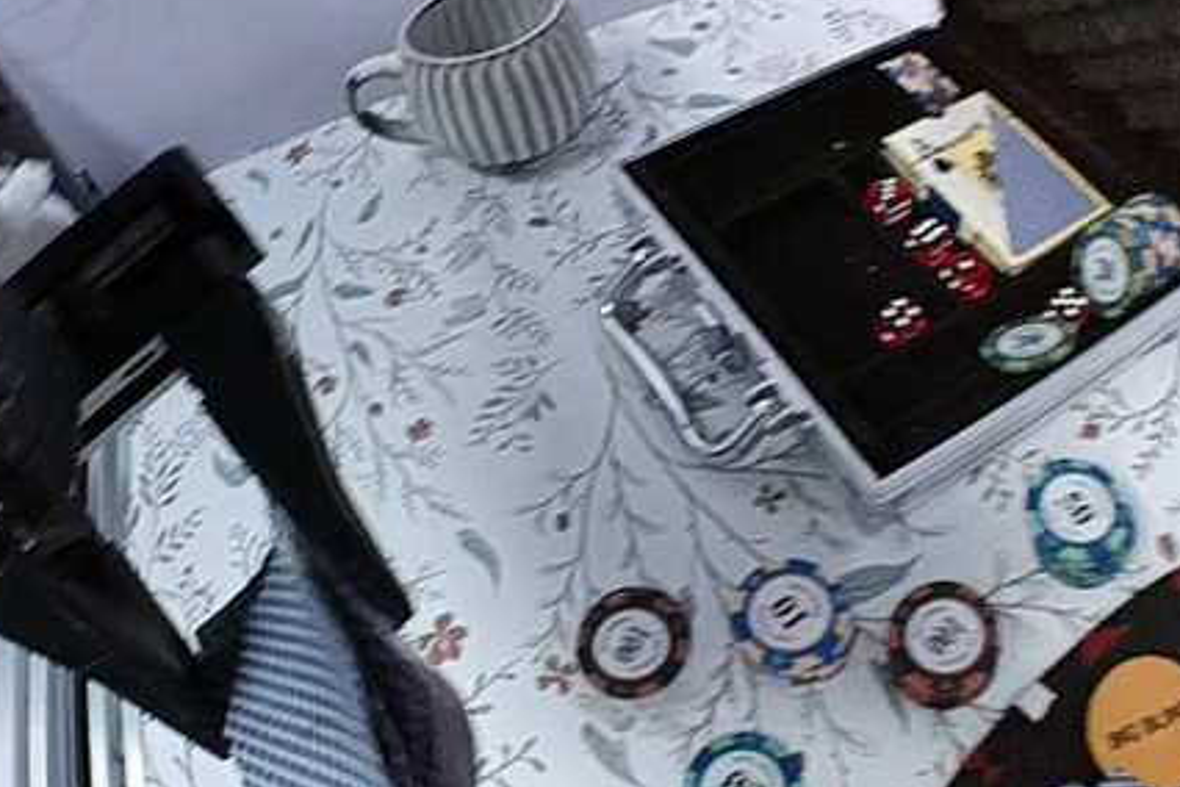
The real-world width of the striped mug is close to 10.1 centimetres.
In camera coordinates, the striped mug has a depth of 42.9 centimetres.
